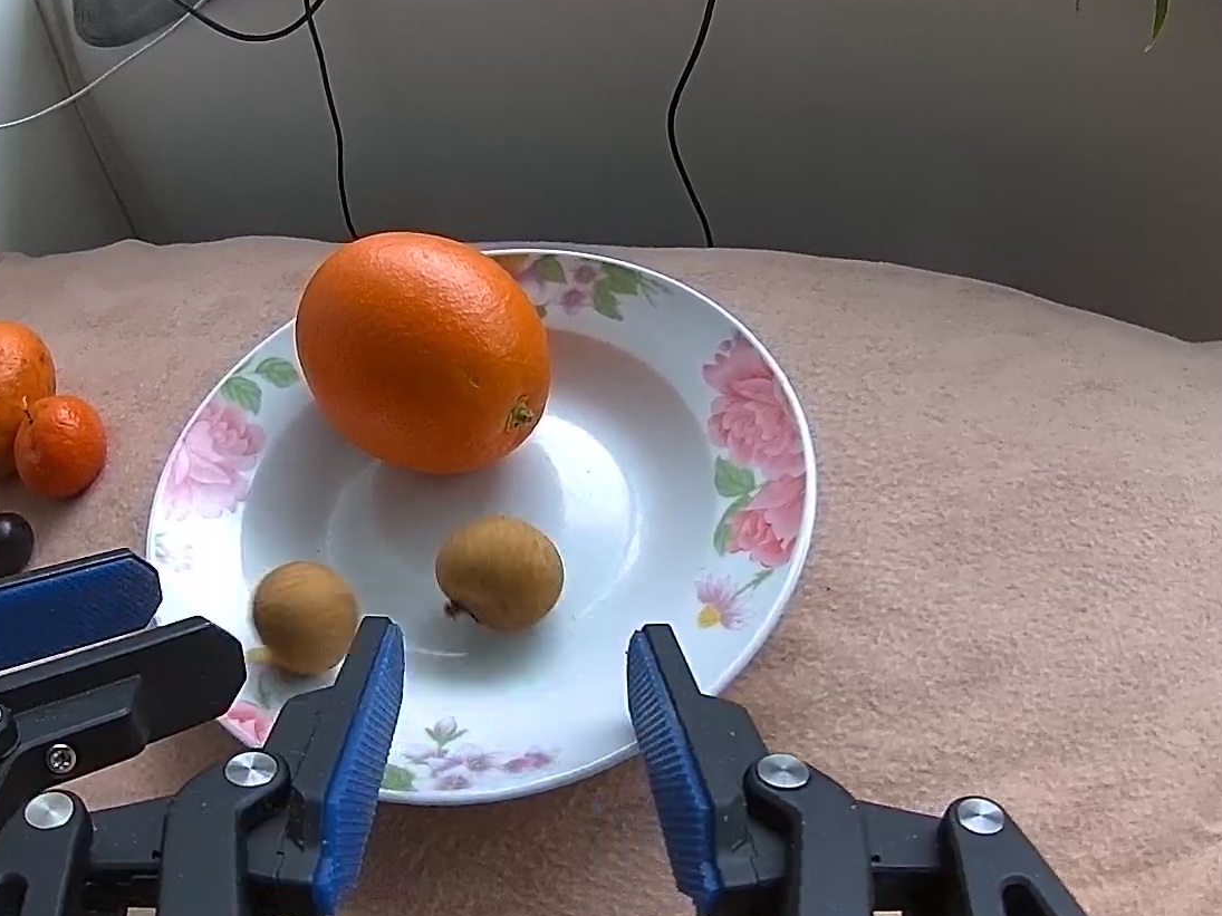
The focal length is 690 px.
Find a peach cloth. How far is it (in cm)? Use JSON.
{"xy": [1077, 599], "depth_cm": 14.7}
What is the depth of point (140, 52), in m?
0.394
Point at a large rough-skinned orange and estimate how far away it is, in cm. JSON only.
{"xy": [421, 343], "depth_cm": 16.6}
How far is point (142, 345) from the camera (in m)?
0.283
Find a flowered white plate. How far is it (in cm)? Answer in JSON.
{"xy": [669, 459], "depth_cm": 18.8}
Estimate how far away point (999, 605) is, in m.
0.154
